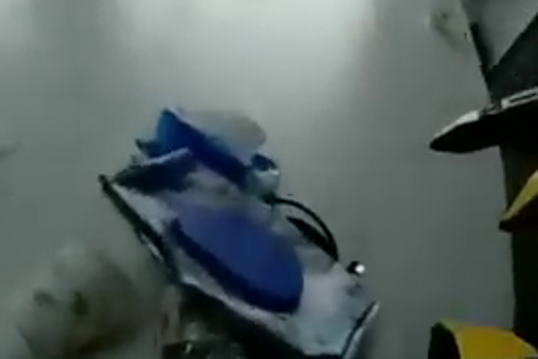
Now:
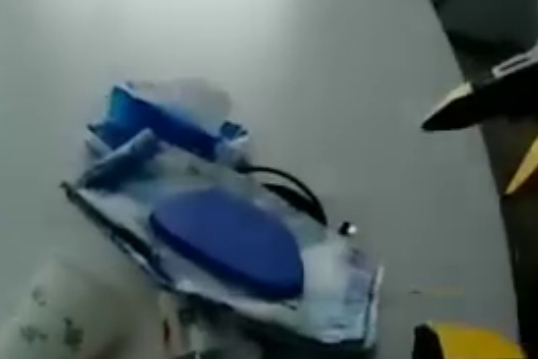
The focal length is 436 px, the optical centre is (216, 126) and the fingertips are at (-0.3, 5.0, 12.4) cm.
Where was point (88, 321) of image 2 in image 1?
[96, 296]
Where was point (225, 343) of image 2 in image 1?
[215, 339]
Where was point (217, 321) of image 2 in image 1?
[211, 318]
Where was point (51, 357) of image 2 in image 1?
[58, 323]
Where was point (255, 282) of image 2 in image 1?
[254, 291]
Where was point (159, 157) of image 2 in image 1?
[193, 175]
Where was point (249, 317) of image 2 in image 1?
[242, 317]
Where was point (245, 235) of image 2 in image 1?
[255, 251]
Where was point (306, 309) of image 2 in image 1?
[296, 322]
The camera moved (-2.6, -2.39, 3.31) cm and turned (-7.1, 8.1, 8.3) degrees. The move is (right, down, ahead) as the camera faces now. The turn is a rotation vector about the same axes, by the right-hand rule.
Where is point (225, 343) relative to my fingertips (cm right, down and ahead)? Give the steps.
Match in image 1: (215, 339)
Lens distortion: noticeable, but triangulation still works here
With the camera's turn undone = (215, 339) rotated by (7.1, -8.1, -8.3) degrees = (180, 279)
Shift in y = 279 − 343 = -64 px
Pixels from centre = 279 − 126 = 153 px
Depth = (focal length × move down − pixels from centre × move ahead) / shift = (436 × (-2.39) − 153 × 3.31) / (-64) = (-1042.04 − 506.43) / (-64) = -1548.47 / (-64) = 24.2 cm
Right of the camera ≈ 0.5 cm
Down from the camera ≈ 13.2 cm
From the fingertips = (right, down, depth) − fingertips = (0.5, 13.2, 24.2) − (-0.3, 5.0, 12.4) = (0.8, 8.2, 11.8) cm
Between the fingers? no
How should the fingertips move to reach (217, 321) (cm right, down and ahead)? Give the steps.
Match in image 1: (211, 318)
Lens distortion: noticeable, but triangulation still works here
With the camera's turn undone = (211, 318) rotated by (7.1, -8.1, -8.3) degrees = (174, 261)
Shift in y = 261 − 321 = -60 px
Pixels from centre = 261 − 126 = 135 px
Depth = (focal length × move down − pixels from centre × move ahead) / shift = (436 × (-2.39) − 135 × 3.31) / (-60) = (-1042.04 − 446.85) / (-60) = -1488.89 / (-60) = 24.8 cm
Right of the camera ≈ 0.0 cm
Down from the camera ≈ 11.9 cm
From the fingertips = (right, down, depth) − fingertips = (0.0, 11.9, 24.8) − (-0.3, 5.0, 12.4) = (0.3, 6.9, 12.4) cm
Between the fingers? no
